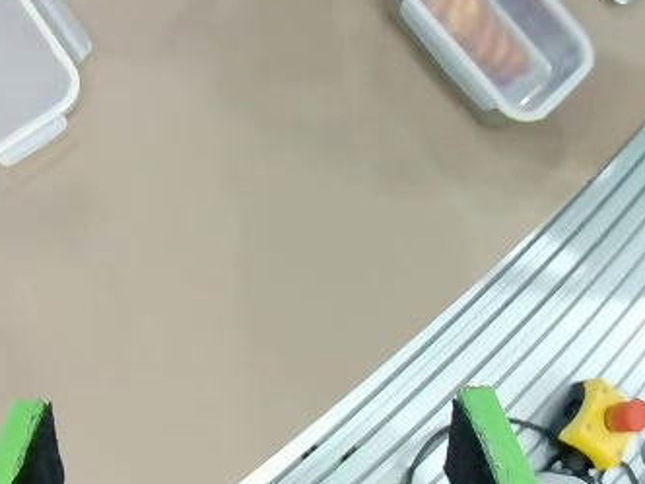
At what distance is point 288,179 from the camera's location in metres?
0.595

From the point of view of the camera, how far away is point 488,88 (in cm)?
58.7

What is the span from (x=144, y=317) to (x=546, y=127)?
42.1cm

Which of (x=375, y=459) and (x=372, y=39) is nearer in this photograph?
(x=372, y=39)

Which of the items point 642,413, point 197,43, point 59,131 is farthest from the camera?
point 642,413

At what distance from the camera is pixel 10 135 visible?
21.18 inches

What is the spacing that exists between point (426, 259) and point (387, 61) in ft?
0.608

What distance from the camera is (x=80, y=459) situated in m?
0.519

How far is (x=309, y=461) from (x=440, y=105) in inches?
14.84

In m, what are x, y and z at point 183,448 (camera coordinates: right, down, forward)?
(-0.109, 0.166, 0.541)

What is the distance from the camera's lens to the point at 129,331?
1.784 feet

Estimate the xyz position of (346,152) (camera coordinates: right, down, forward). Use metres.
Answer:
(0.022, -0.078, 0.612)

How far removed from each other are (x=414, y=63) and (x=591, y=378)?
437 millimetres

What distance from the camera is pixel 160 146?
571 mm

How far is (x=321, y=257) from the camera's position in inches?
23.29

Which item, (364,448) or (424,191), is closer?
(424,191)

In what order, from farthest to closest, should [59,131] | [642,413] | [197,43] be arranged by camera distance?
[642,413]
[197,43]
[59,131]

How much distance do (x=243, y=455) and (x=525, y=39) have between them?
1.533 ft

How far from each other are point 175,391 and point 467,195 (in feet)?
1.015

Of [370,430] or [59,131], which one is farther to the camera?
[370,430]

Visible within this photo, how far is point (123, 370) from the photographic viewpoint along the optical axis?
1.766 ft

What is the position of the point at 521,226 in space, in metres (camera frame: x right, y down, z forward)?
(0.187, -0.014, 0.643)

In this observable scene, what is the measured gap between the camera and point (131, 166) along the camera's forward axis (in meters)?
0.562
